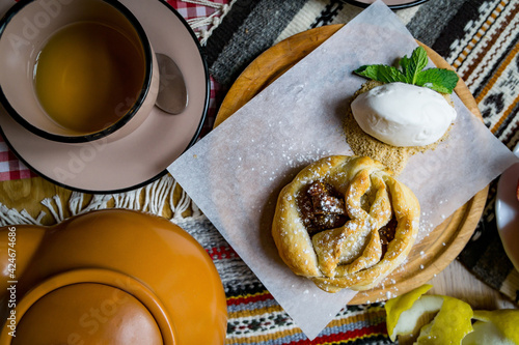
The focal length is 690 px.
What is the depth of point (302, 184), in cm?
50.0
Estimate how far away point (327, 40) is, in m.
0.520
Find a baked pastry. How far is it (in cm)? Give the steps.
Pixel: (345, 223)
Edge pixels: (272, 234), (418, 211)
Apparent size = √((418 − 272)² + (234 − 211)²) = 148 px
Physical size ≈ 10.6 cm
Depth = focal length × physical size / apparent size = 690 × 10.6 / 148 = 49.4 cm
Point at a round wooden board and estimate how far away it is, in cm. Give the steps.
Pixel: (439, 235)
Edge pixels: (269, 49), (449, 262)
Apparent size = √((449 − 269)² + (262 − 49)²) = 279 px
Physical size ≈ 21.4 cm
Depth = focal length × physical size / apparent size = 690 × 21.4 / 279 = 52.9 cm
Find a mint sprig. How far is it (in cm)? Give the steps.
Pixel: (412, 73)
Edge pixels: (355, 69), (458, 78)
Apparent size = √((458 − 355)² + (78 − 69)²) = 103 px
Physical size ≈ 7.7 cm
Depth = focal length × physical size / apparent size = 690 × 7.7 / 103 = 51.6 cm
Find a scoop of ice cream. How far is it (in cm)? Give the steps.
Pixel: (403, 114)
Edge pixels: (352, 109), (453, 119)
Apparent size = √((453 − 352)² + (119 − 109)²) = 101 px
Physical size ≈ 7.4 cm
Depth = focal length × physical size / apparent size = 690 × 7.4 / 101 = 50.6 cm
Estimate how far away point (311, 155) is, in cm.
52.2
